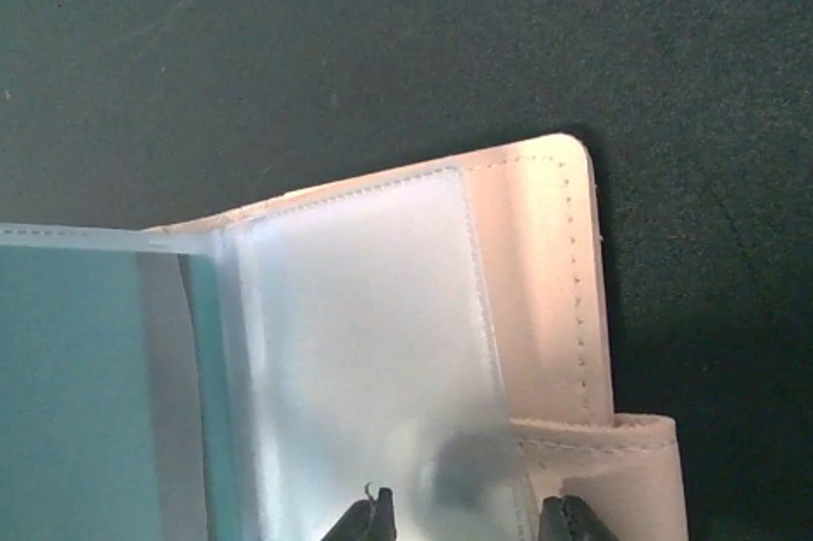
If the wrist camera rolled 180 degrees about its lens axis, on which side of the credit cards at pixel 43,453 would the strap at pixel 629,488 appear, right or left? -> left
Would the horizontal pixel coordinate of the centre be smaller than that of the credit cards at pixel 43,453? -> no
